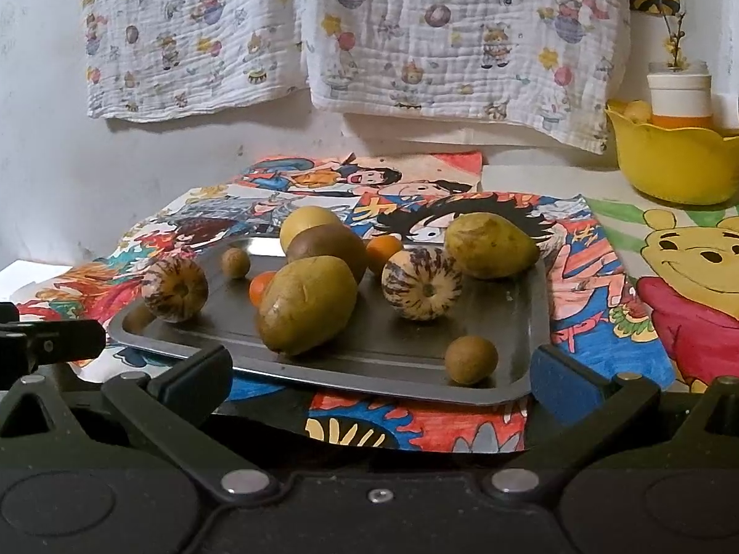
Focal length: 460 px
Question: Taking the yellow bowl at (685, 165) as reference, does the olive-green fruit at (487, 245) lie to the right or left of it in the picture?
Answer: left

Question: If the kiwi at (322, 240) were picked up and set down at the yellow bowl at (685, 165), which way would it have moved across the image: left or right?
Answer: right

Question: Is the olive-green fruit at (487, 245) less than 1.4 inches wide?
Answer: no

